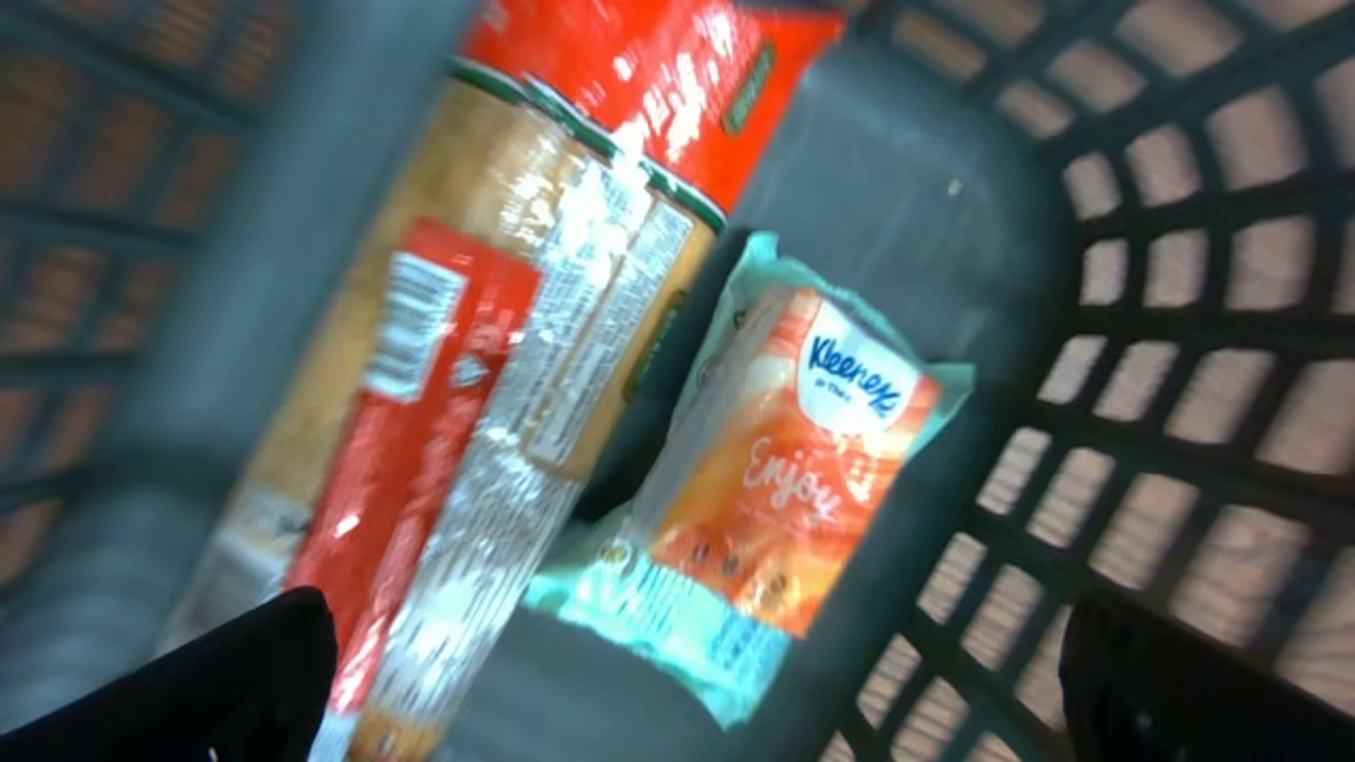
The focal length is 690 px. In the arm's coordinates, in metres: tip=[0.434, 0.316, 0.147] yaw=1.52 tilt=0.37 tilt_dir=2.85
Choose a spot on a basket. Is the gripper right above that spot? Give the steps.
Basket: at (1055, 170)
Going straight down, the gripper lands at: (647, 487)
Error right in the picture ≈ 0.121 m
Error up in the picture ≈ 0.086 m
Picture right, in the arm's axes = (cos(yaw), sin(yaw)) = (cos(1.52), sin(1.52)) = (0.051, 0.999)
Picture up, in the arm's axes = (-sin(yaw), cos(yaw)) = (-0.999, 0.051)
Move = error right × picture right + error up × picture up = 0.121 × (0.051, 0.999) + 0.086 × (-0.999, 0.051) = (-0.080, 0.125) m
Goal = tip + move = (0.434, 0.316) + (-0.080, 0.125) = (0.354, 0.441) m
Length of the move = √((-0.080)² + 0.125²) = 0.148 m
Lined up (within 0.02 m)? 0.148 ≥ 0.02, so no
